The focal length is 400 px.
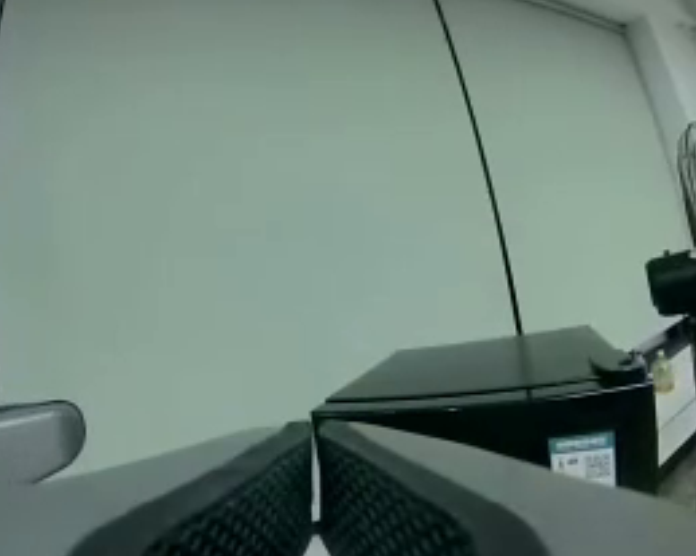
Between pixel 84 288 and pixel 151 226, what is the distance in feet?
0.858

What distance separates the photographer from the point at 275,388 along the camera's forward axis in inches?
46.96

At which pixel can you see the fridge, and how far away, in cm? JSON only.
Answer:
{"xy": [525, 393], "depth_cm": 43.8}

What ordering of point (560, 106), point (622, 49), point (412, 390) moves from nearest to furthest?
point (412, 390), point (560, 106), point (622, 49)

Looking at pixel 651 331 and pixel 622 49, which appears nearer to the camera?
pixel 651 331

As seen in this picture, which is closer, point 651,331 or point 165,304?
point 165,304

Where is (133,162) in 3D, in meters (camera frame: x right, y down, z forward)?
(-0.642, -0.338, 1.082)

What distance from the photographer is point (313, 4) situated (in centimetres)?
137.0

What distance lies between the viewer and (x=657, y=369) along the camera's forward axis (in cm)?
189.2

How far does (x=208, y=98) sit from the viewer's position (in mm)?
1185

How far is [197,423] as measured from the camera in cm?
109.7

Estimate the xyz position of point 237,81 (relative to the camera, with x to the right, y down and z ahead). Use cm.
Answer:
(-36.6, -65.4, 122.7)

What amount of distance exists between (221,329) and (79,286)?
426mm

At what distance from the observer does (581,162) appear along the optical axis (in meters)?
1.877

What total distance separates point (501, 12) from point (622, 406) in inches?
84.04

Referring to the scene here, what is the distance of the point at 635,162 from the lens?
2.111 meters

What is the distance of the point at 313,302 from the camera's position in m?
1.263

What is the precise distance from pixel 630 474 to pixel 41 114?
154.0 centimetres
